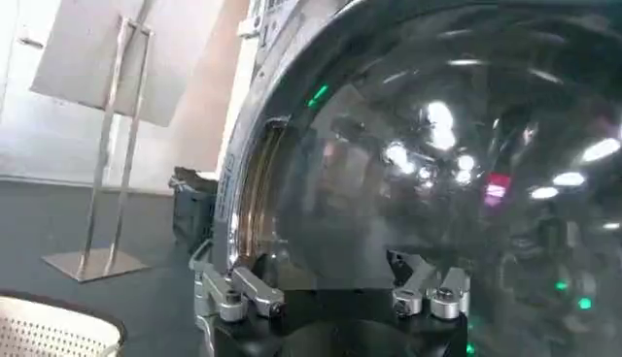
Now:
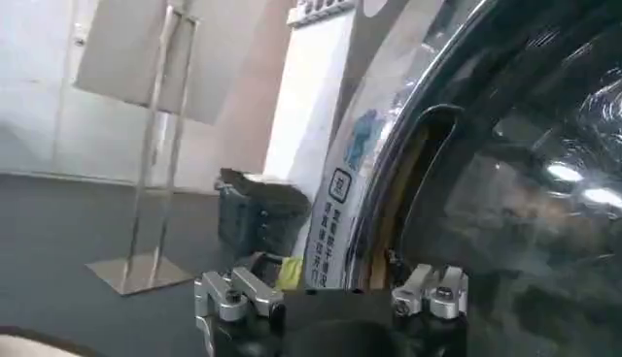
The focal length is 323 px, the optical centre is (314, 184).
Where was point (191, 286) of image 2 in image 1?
[147, 274]
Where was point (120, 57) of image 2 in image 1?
[77, 64]
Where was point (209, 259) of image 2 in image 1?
[164, 250]
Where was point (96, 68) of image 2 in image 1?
[53, 73]
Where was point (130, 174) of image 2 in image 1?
[85, 173]
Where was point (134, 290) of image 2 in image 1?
[91, 278]
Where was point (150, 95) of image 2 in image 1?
[106, 99]
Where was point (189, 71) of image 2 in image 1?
[143, 77]
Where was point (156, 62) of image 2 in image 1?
[112, 69]
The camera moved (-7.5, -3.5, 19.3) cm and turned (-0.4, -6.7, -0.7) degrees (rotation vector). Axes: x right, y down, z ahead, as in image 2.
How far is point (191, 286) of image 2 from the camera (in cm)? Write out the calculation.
In image 1: (147, 274)
Lens distortion: small
Corrected for the turn = (147, 274) rotated by (0.4, 6.7, 0.7) degrees = (192, 265)
Parallax in y = 265 − 286 = -21 px
Pixels from centre = 265 − 184 = 81 px
Depth = (focal length × move down − pixels from centre × move ahead) ÷ parallax = (323 × (-3.5) − 81 × 19.3) ÷ (-21) = (-1130.5 − 1563.3) ÷ (-21) = -2693.8 ÷ (-21) = 128.3 cm
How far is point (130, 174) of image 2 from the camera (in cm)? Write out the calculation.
In image 1: (85, 173)
Lens distortion: small
Corrected for the turn = (85, 173) rotated by (0.4, 6.7, 0.7) degrees = (138, 169)
Parallax in x = 138 − 130 = 8 px, too small to triangulate
Depth ≈ 297.4 cm
